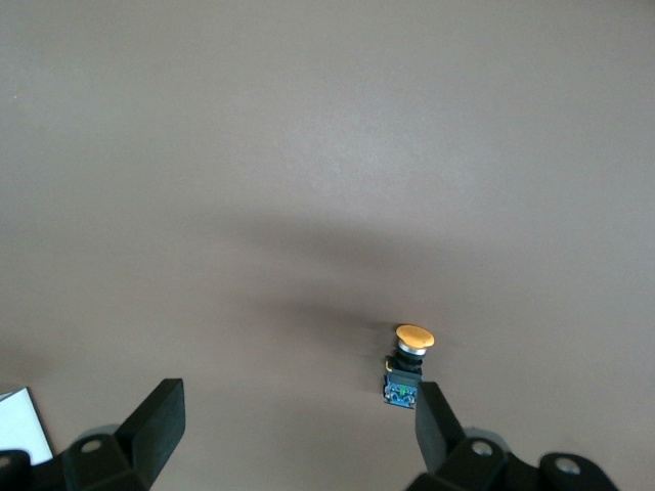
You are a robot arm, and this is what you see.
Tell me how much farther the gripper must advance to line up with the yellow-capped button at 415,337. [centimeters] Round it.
Roughly 23cm.
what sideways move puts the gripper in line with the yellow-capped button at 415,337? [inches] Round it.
4in right.
